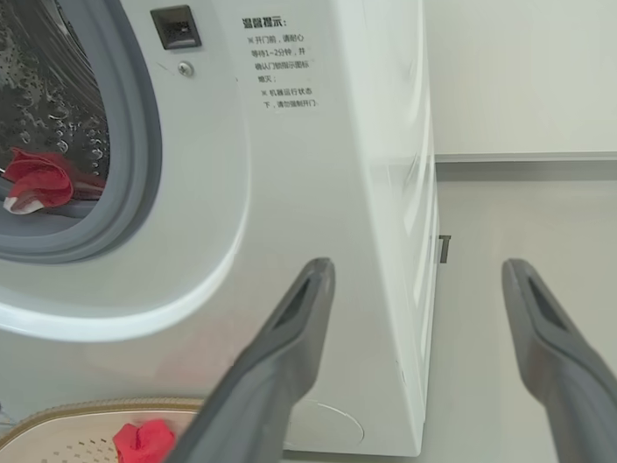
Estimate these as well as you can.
Pixel (x=319, y=114) — depth in centimetres? Tell me briefly.

Around 24.1cm.

What's the depth to pixel (x=233, y=312) in centimetres? Tell me briefly.

Around 35.8cm.

State how much farther from the camera pixel (x=91, y=324) is than pixel (x=198, y=100). Report lengths in centimetres. Answer in a sentence.

The gap is 15.6cm.

